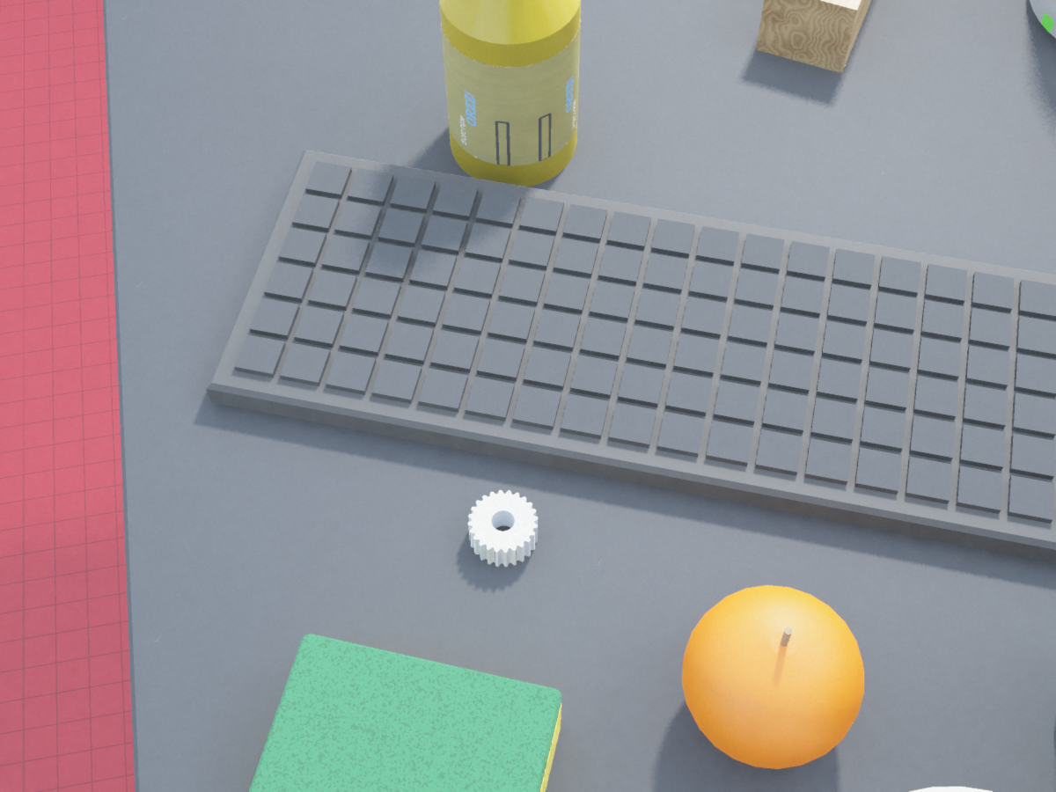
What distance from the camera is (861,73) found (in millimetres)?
689

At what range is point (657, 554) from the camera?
0.554 meters

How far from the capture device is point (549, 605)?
1.781ft

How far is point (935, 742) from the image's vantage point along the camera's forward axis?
0.513 meters

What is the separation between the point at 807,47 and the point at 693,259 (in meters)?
0.142

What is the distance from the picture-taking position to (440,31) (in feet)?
2.317

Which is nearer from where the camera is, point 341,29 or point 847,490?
point 847,490

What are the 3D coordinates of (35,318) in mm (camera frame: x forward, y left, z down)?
(1779, 601, -95)

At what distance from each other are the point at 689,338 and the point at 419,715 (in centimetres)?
19.3

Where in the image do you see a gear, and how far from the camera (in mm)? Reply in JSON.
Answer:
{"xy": [500, 516], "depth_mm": 554}

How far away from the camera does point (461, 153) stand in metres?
0.650

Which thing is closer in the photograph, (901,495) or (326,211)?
(901,495)

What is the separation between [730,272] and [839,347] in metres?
0.056

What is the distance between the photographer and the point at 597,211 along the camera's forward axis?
623 millimetres

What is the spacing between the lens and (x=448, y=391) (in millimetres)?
574

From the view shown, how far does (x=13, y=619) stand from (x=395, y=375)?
113.3 cm

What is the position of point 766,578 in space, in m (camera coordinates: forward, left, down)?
(0.548, -0.090, 0.069)

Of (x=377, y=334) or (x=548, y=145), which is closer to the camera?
(x=377, y=334)
